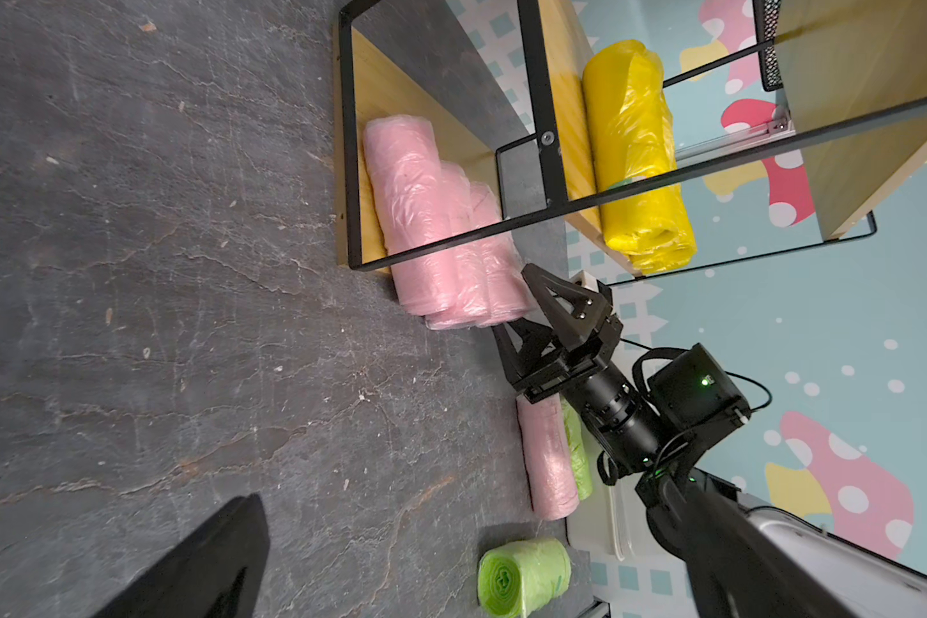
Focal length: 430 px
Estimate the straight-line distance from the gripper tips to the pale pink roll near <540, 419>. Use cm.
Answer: around 43.9 cm
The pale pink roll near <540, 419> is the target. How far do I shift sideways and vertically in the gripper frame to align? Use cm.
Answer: right by 8.8 cm; down by 28.1 cm
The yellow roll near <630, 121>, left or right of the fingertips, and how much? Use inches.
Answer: right by 4.3 in
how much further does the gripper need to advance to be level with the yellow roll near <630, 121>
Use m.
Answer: around 0.242 m
